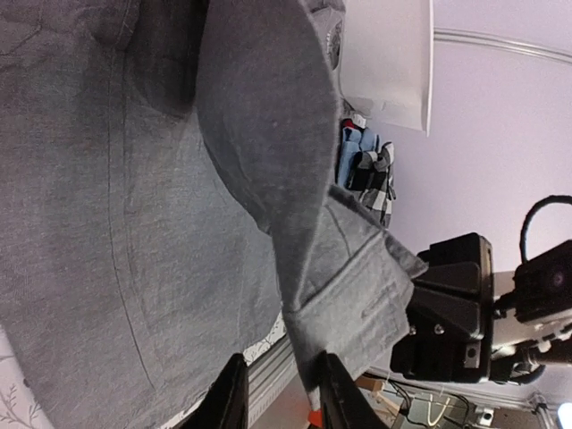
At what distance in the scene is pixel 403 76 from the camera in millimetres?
393

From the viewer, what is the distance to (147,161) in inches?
7.38

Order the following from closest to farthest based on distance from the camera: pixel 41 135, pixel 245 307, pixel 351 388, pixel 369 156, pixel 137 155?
pixel 351 388 < pixel 41 135 < pixel 137 155 < pixel 245 307 < pixel 369 156

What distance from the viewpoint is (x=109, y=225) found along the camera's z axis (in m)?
0.167

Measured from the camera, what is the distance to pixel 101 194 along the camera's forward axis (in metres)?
0.157

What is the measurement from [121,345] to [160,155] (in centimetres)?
14.0

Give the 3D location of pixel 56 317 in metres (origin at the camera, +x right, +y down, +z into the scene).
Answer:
(-0.132, 0.063, 0.137)

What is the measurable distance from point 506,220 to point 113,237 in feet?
2.796

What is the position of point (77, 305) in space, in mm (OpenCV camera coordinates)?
(-125, 57, 150)

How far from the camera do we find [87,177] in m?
0.146

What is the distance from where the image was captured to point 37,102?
0.360ft

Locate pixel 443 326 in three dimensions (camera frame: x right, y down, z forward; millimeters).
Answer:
(90, 65, 147)

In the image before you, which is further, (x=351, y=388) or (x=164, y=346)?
(x=164, y=346)

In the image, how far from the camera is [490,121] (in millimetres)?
661

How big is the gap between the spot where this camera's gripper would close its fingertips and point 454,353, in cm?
13.3

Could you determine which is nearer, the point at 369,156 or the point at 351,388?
the point at 351,388

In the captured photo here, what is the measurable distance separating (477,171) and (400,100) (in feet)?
1.426

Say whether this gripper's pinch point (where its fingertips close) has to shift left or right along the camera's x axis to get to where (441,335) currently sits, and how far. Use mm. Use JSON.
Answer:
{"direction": "right", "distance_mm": 96}

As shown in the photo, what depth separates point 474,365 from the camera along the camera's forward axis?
14.6 centimetres

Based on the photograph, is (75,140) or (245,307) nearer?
(75,140)

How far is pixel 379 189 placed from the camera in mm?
524

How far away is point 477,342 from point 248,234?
0.797ft

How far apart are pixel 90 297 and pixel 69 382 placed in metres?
0.064

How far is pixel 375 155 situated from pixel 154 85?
1.420ft

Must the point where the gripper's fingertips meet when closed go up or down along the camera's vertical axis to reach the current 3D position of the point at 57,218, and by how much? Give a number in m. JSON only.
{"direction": "up", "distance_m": 0.048}

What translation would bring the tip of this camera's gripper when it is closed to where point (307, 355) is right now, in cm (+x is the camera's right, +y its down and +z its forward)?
(0.9, 0.2, 1.1)

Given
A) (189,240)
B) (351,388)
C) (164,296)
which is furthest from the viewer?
(189,240)
